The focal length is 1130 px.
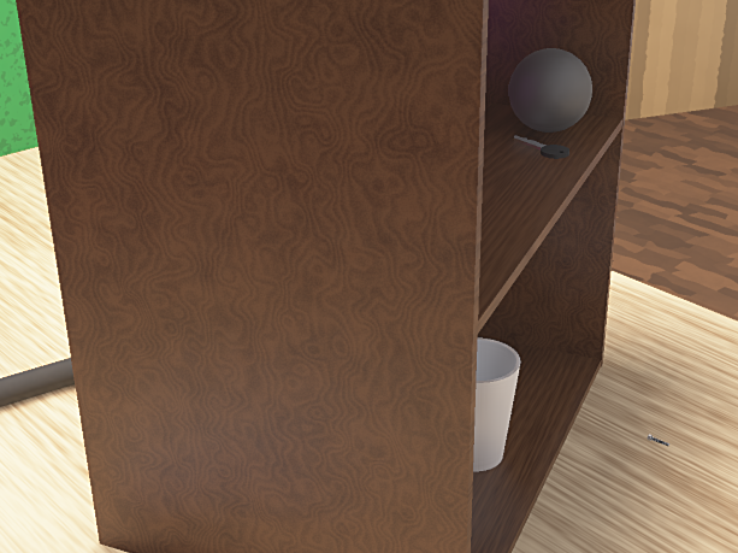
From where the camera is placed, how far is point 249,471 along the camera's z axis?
745 millimetres

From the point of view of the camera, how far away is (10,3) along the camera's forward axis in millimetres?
1518

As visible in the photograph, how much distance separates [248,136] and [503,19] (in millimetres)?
390

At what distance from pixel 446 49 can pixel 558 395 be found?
50.2 centimetres

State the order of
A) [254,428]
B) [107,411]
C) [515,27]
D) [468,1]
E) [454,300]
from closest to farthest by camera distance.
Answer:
[468,1] → [454,300] → [254,428] → [107,411] → [515,27]

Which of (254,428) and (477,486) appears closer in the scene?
(254,428)

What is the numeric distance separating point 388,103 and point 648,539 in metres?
0.426

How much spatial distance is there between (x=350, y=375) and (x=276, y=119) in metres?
0.161

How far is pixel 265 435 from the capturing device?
0.726 m

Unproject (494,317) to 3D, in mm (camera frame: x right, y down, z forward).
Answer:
(120, 39, 1078)

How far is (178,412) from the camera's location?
74.9 cm

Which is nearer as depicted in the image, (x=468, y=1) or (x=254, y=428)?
(x=468, y=1)

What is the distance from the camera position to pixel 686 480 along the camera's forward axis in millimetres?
899

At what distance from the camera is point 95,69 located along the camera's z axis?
2.157 feet

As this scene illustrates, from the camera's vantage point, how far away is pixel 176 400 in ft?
2.445

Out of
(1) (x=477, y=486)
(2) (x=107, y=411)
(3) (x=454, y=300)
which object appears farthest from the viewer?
(1) (x=477, y=486)

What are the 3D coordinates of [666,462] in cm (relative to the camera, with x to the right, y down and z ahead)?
(24.3, 15.2, 92.1)

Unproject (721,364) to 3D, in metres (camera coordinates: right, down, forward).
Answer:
(0.331, 0.082, 1.056)

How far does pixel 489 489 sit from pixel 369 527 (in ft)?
0.597

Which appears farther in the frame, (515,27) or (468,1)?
(515,27)

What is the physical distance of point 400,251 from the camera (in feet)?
2.052

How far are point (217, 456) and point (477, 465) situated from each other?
0.783 ft

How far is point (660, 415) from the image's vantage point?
982 millimetres
